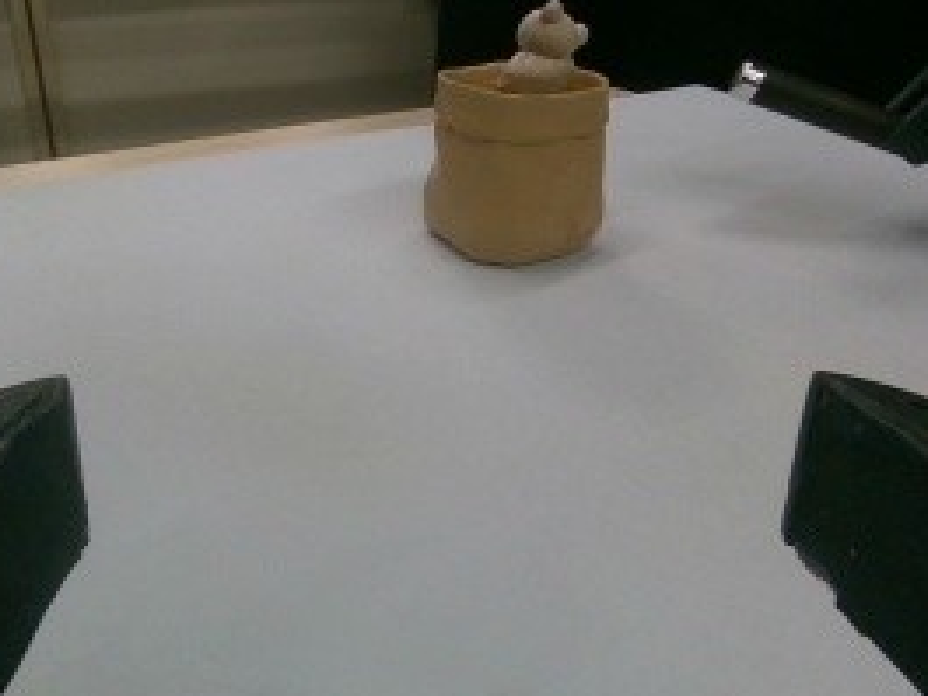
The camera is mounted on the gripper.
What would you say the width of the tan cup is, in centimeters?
about 7.6 cm
